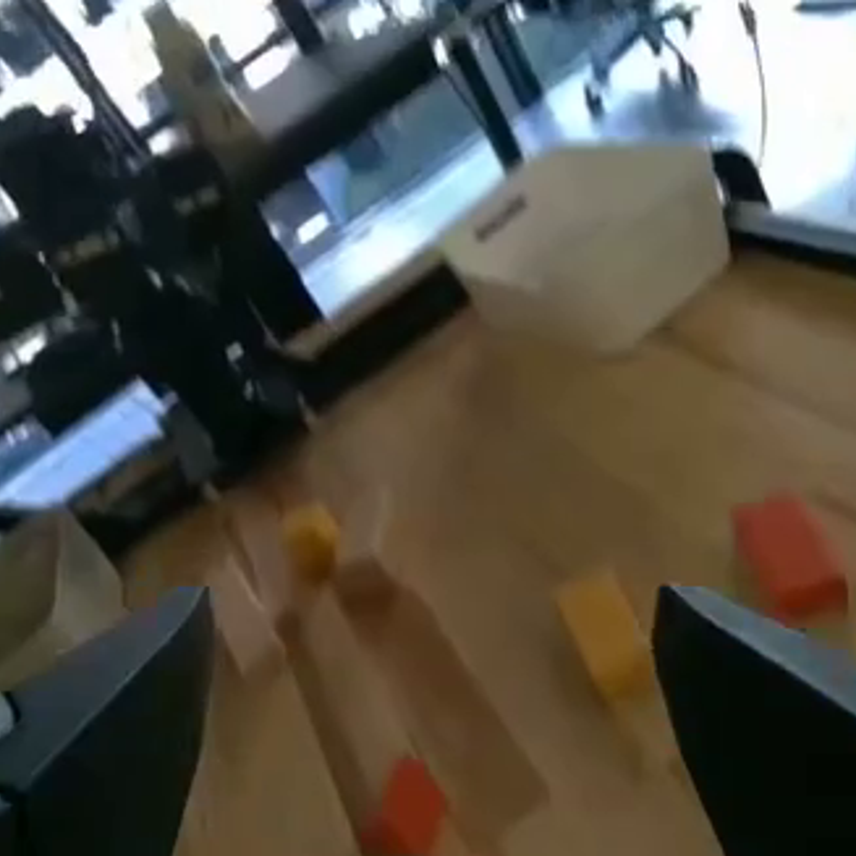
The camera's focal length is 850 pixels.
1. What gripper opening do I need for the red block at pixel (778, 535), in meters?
0.032 m.
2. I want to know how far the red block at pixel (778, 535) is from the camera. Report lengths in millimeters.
374 mm.
